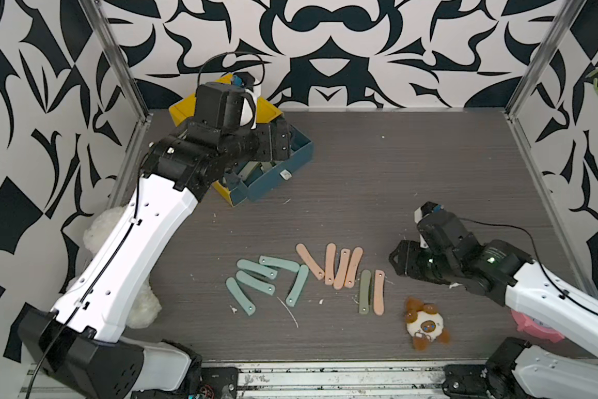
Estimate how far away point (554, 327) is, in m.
0.514
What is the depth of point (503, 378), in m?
0.660
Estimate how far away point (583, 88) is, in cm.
96.1
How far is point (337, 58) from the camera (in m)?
1.130
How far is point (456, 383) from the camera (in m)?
0.755
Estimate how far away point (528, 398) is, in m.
0.644
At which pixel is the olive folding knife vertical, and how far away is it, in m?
(364, 305), 0.853 m
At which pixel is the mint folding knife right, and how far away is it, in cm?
(298, 286), 88.0 cm
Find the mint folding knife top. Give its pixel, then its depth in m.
(292, 267), 0.908 m
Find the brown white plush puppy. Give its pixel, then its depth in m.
(424, 324), 0.799 m
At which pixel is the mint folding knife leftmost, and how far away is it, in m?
(249, 308), 0.847 m
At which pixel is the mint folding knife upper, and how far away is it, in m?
(244, 264), 0.907 m
